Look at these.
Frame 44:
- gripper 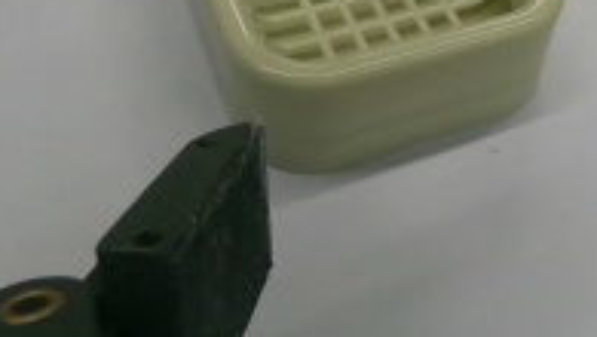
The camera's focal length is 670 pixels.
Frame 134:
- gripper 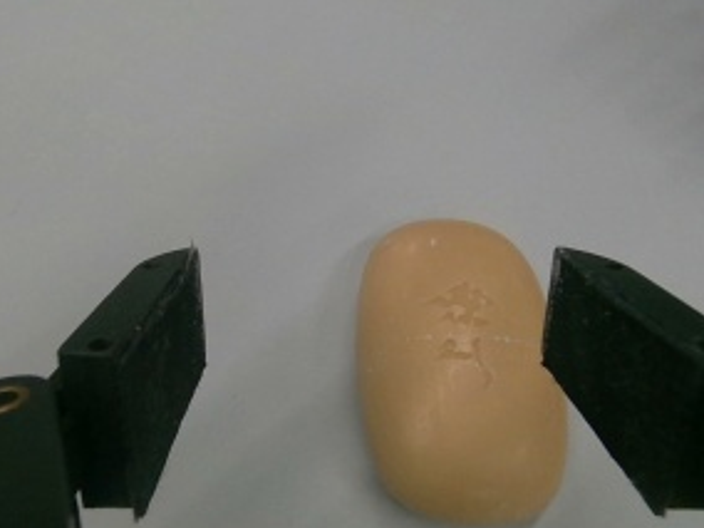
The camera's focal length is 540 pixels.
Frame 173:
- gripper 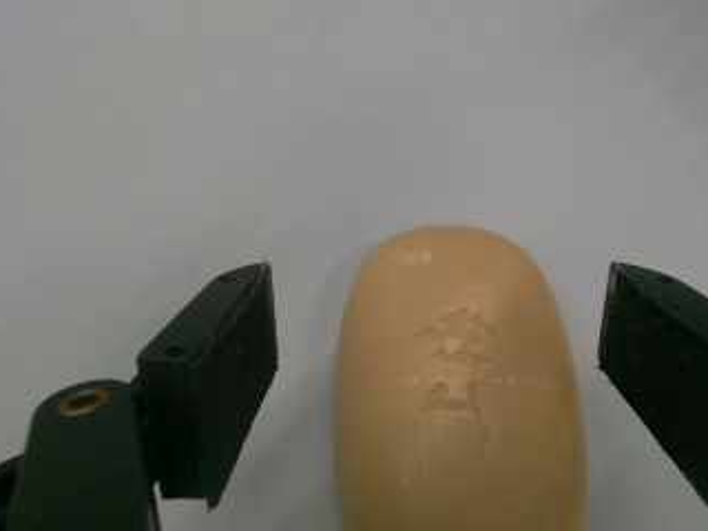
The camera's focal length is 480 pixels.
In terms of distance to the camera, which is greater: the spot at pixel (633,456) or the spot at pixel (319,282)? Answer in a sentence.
The more distant is the spot at pixel (319,282).
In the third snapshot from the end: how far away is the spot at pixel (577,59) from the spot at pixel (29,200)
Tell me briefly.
147 millimetres or so.
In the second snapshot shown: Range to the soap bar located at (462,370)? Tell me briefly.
Looks like 142 millimetres.
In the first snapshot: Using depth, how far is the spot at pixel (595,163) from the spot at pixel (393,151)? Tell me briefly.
roughly 52 millimetres
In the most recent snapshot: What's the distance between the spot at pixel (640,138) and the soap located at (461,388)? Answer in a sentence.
It comes to 126 millimetres.
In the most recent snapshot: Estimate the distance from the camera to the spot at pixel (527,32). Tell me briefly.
Looks like 197 millimetres.
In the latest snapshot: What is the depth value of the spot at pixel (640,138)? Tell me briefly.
Approximately 166 millimetres.
